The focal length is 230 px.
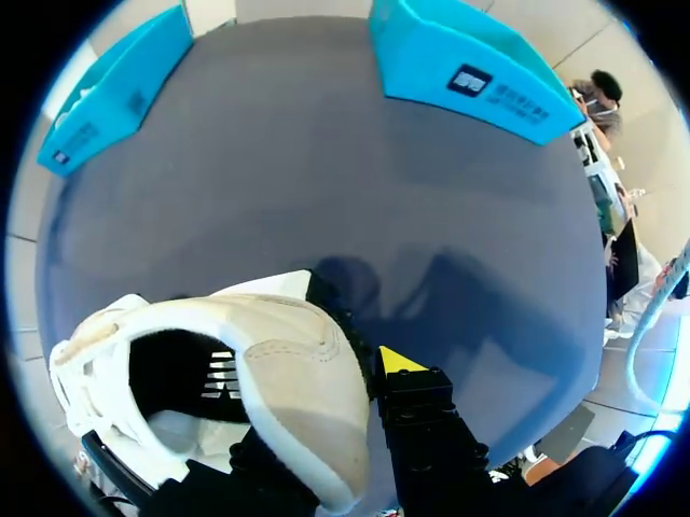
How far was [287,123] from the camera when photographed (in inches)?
8.98

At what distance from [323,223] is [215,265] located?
0.124 m

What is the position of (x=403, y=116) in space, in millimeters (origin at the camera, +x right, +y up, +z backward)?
(60, 202, -258)

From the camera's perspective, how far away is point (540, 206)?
29.6 centimetres

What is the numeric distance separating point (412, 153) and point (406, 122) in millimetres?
54

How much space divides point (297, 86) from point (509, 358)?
0.488 meters

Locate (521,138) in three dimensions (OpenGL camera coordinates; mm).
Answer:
(316, 248, -309)

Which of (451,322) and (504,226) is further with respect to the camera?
(504,226)

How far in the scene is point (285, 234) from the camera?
0.218m

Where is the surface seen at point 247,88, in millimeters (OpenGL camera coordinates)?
(-162, 254, -222)

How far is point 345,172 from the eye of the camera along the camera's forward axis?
0.235m

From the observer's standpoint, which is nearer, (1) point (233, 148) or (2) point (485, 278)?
(1) point (233, 148)

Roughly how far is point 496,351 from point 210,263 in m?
0.364

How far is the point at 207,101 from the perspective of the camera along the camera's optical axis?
0.687ft

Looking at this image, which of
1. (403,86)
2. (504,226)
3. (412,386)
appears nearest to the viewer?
(412,386)

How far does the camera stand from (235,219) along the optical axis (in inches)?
8.23

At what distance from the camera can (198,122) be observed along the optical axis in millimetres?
206

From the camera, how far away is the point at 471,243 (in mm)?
256

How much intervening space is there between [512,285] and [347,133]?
0.297 m

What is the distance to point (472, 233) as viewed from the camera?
0.847 feet

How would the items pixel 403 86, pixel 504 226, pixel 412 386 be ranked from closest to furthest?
pixel 412 386, pixel 403 86, pixel 504 226

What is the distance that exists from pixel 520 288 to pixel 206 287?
1.302ft

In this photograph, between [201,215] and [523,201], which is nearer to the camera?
[201,215]
